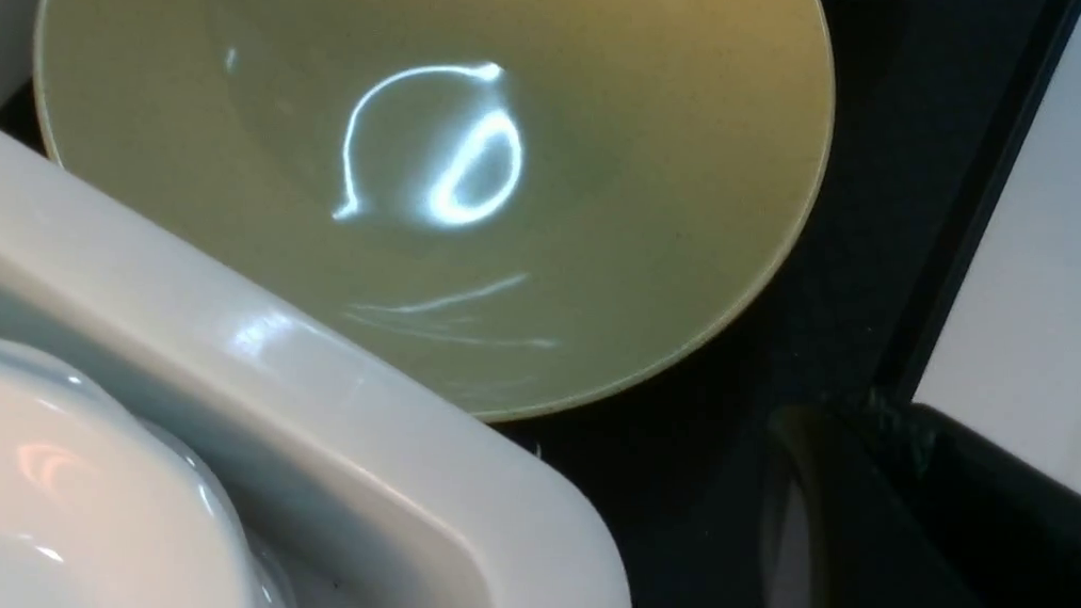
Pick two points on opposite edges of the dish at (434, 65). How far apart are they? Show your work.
Physical span ~ 21.4 cm
Opposite edges: (44, 130), (829, 130)
Span in the image = 829 - 44 = 785 px
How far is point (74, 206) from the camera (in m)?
0.180
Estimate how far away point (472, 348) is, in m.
0.281
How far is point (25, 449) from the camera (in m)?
0.179
